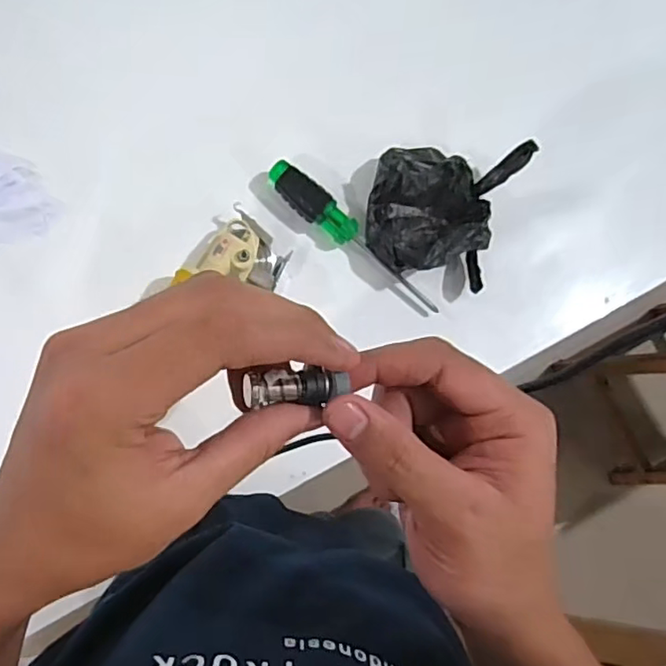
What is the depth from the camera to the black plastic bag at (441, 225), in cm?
61.1
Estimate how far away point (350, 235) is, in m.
0.609
